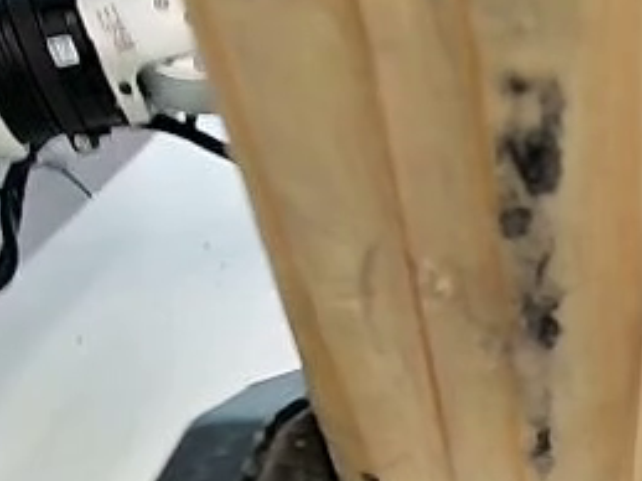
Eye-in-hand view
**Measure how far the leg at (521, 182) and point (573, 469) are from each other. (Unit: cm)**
3.0 centimeters

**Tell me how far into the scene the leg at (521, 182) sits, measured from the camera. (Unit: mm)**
57 millimeters

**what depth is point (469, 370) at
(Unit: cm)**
6.5 centimeters

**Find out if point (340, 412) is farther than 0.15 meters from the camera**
No

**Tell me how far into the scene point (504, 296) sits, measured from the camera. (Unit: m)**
0.061 meters

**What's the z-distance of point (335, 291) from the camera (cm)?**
6.6 centimeters

